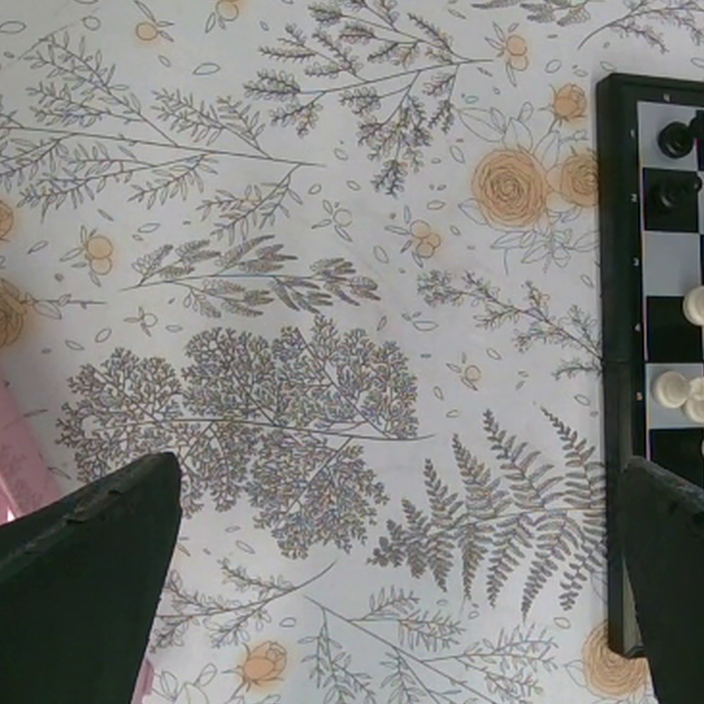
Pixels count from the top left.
To be in line with the flowered cloth seen at [266, 293], the fingertips should slide 60 mm left.
The along-axis distance from the fingertips to the flowered cloth seen at [266, 293] works out to 162 mm.
